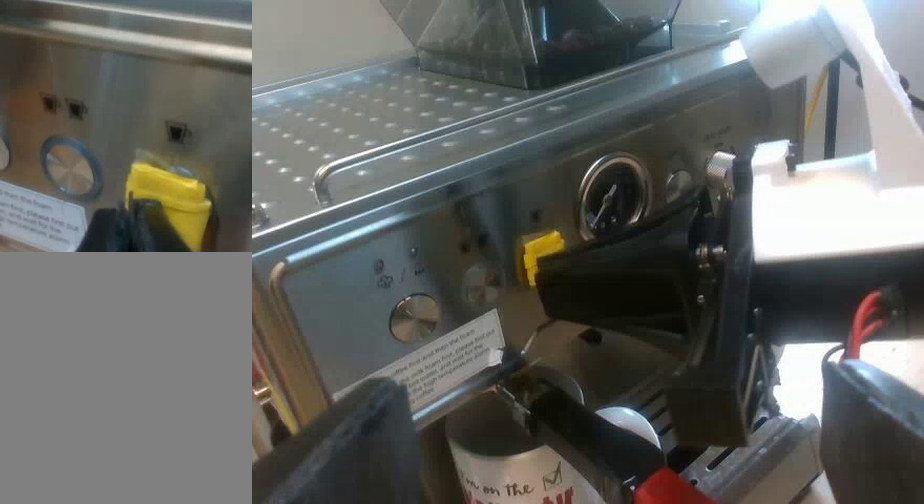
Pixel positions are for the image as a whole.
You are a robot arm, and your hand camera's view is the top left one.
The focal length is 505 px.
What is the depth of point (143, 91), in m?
0.113
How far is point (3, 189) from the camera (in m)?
0.156
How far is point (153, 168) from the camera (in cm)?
12.1
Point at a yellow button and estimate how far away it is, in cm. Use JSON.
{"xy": [169, 195], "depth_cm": 11.9}
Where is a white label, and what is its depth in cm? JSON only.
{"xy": [0, 207], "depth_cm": 16.2}
